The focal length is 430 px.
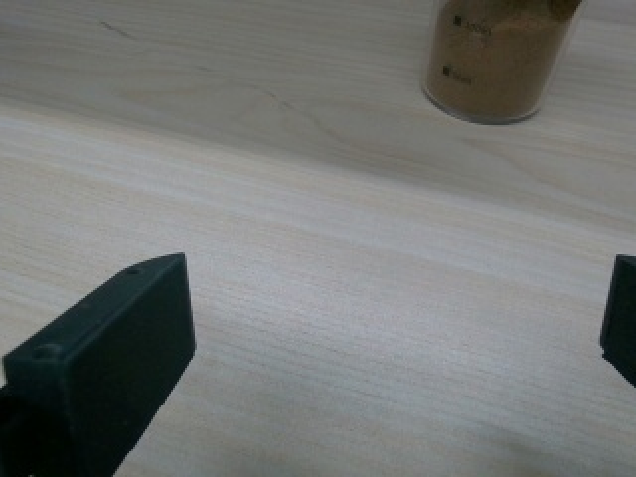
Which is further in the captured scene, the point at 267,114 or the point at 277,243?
the point at 267,114

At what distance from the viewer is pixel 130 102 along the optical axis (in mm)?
216

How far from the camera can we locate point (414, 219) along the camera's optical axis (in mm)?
162

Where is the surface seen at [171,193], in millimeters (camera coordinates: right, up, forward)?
(-56, 17, 174)

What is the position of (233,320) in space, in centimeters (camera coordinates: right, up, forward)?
(-2.6, -2.5, 13.6)

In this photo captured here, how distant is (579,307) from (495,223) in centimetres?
4.2

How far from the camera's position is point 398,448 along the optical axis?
109 millimetres

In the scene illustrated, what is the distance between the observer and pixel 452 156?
187 mm

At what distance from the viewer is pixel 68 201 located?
172mm

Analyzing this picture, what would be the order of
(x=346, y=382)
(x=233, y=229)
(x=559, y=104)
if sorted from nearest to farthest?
(x=346, y=382) < (x=233, y=229) < (x=559, y=104)

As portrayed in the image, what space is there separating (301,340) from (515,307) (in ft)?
0.229

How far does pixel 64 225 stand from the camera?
164 millimetres

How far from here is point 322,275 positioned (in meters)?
0.146

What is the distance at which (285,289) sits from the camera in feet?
0.469

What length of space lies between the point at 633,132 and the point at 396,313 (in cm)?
16.1

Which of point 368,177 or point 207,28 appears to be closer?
point 368,177

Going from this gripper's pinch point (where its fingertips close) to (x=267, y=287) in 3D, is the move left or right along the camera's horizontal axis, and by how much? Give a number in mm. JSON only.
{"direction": "left", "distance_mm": 35}

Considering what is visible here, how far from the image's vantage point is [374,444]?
11.0cm

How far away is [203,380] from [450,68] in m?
0.166

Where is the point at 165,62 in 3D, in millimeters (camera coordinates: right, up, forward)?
(-81, 95, 241)

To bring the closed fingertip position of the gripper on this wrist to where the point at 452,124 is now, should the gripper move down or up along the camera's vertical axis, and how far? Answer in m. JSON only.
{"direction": "up", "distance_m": 0.062}

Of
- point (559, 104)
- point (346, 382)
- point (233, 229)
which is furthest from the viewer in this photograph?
point (559, 104)

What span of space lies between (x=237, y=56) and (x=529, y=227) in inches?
7.13

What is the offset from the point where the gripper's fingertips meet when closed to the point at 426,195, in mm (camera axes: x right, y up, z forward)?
(25, 24, 60)

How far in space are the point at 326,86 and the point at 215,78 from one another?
0.058 metres

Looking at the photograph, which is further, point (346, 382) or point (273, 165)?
point (273, 165)

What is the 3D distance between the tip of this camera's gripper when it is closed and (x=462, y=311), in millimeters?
40
